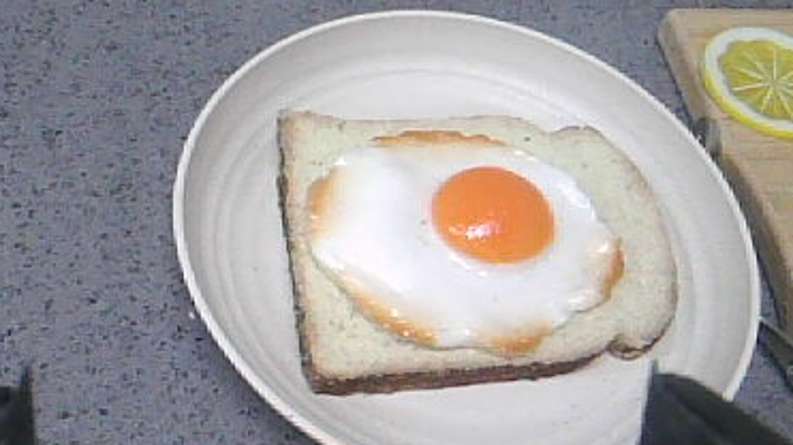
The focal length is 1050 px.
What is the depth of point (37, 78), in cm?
39.5
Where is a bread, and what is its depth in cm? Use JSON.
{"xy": [351, 356], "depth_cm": 32.3}
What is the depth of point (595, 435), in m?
0.333
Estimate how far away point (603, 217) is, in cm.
36.6
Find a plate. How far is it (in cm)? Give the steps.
Pixel: (550, 437)
Edge pixels: (198, 121), (733, 389)
Apparent size = √((733 - 198)² + (389 - 121)²) = 598 px
Real size ≈ 19.3 cm
Depth = focal length · real size / apparent size = 1050 · 19.3 / 598 = 33.9 cm
